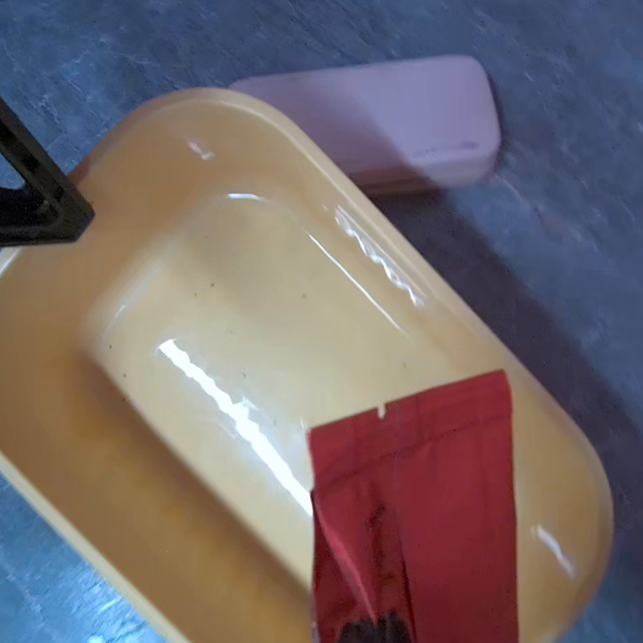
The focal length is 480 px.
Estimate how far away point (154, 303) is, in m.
0.236
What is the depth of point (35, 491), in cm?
18.2
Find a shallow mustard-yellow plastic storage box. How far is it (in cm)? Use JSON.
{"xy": [243, 311], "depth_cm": 23.9}
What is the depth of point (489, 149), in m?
0.284
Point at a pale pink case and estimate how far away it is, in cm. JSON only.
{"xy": [401, 120], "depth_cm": 28.5}
